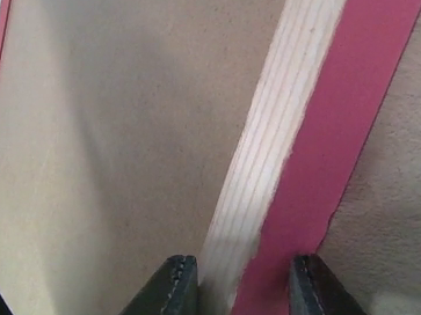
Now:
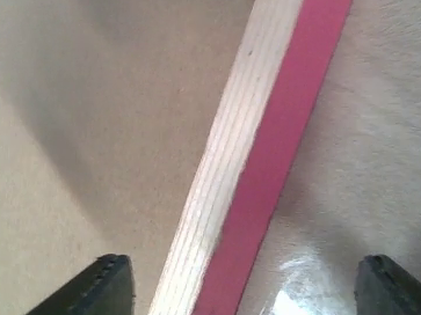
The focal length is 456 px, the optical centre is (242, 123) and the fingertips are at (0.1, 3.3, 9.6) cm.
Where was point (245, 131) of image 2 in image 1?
[293, 102]
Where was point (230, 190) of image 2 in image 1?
[272, 180]
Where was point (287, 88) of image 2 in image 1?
[353, 38]
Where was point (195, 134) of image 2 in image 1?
[241, 103]
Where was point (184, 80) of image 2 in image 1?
[233, 35]
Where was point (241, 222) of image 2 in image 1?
[290, 219]
